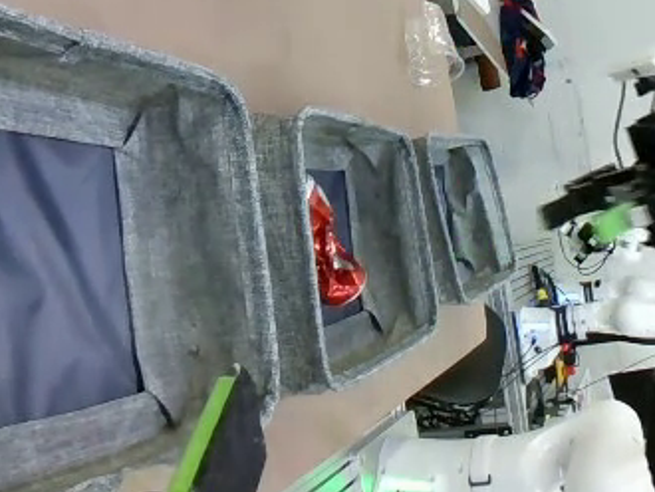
> Say the depth of point (401, 294).
[1] 316.6 cm [2] 635.6 cm [3] 78.5 cm [4] 157.6 cm
[3]
> Could you estimate how far point (290, 411) is from the camera?
[1] 96.9 cm [2] 62.4 cm
[2]
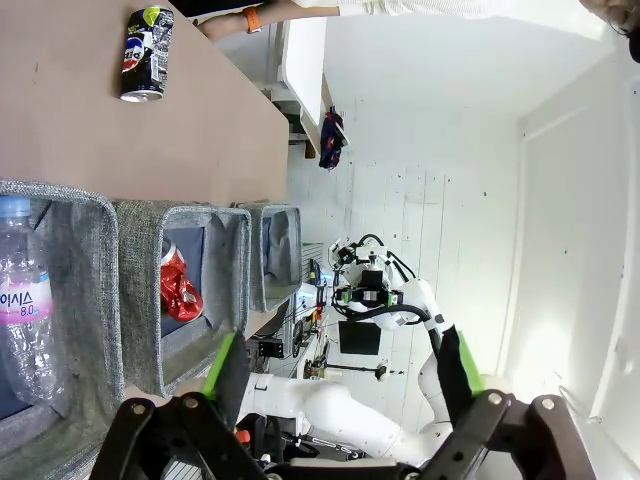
> Say the depth of point (149, 267).
[1] 18.6 cm [2] 33.6 cm
[2]
> Could you estimate how far point (407, 293) is from the camera?
[1] 82.5 cm [2] 45.1 cm
[1]
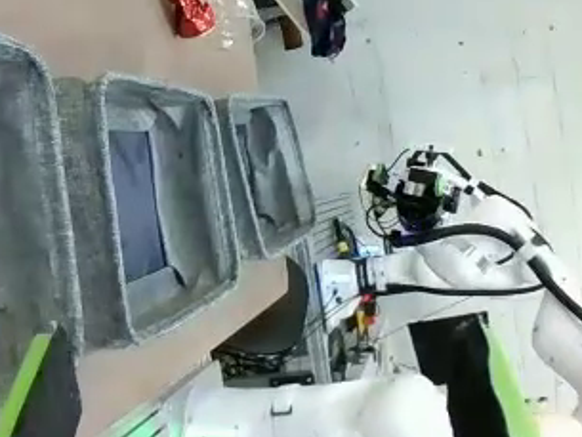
> Say the depth of point (394, 123).
[1] 108.6 cm [2] 382.1 cm [3] 203.7 cm
[2]
> Could you estimate how far point (380, 346) is from the camera?
[1] 273.7 cm [2] 68.3 cm [3] 547.8 cm [4] 136.7 cm
[1]
